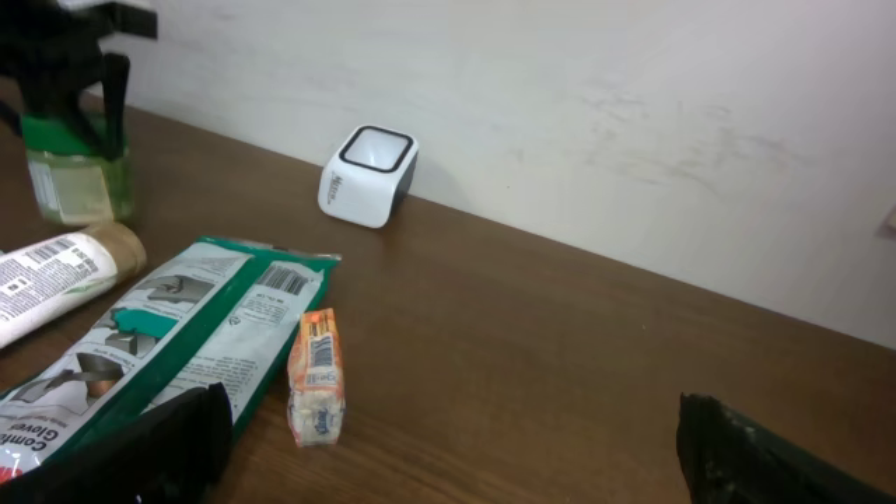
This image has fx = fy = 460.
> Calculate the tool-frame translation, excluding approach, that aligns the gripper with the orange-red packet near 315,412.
left: 75 mm and down: 122 mm
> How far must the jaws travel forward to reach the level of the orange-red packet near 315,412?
127 mm
